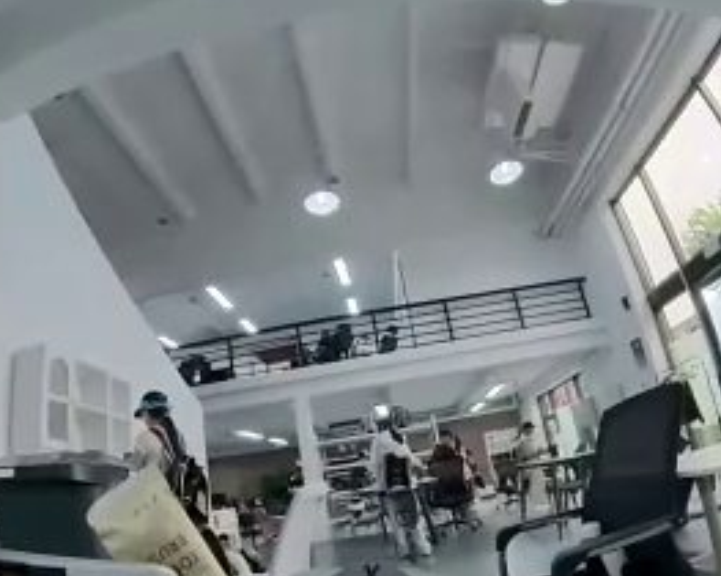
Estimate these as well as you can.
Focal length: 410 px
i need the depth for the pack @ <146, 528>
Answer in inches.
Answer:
7.4 inches
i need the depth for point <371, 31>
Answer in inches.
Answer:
194.0 inches
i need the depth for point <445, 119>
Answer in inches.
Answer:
236.9 inches
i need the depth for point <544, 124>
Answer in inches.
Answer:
220.3 inches
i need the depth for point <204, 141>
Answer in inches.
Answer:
238.0 inches
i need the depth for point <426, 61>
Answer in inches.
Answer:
206.5 inches
